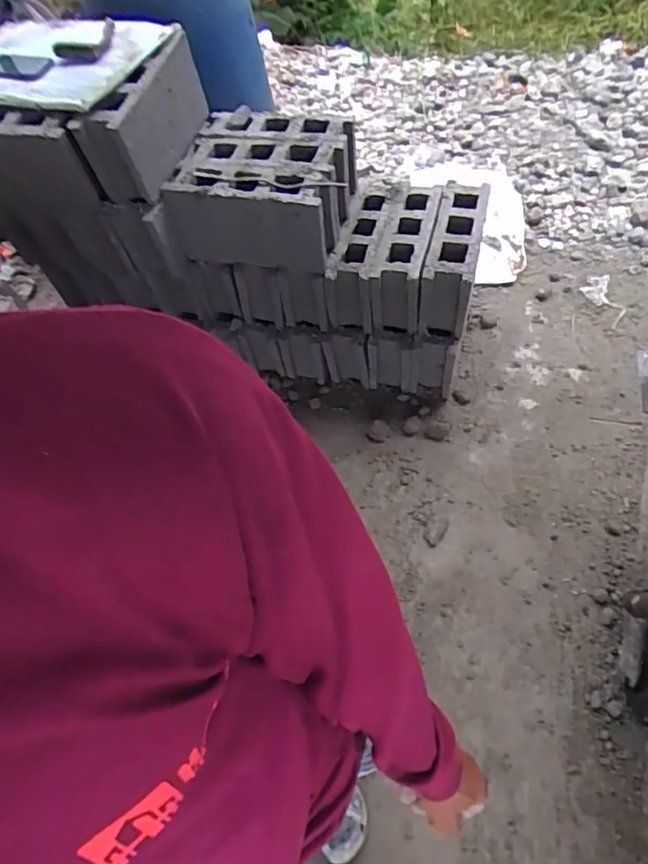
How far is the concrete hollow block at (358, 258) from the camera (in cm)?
158.8
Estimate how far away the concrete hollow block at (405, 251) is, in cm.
156.6
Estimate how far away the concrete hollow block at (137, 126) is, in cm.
137.0
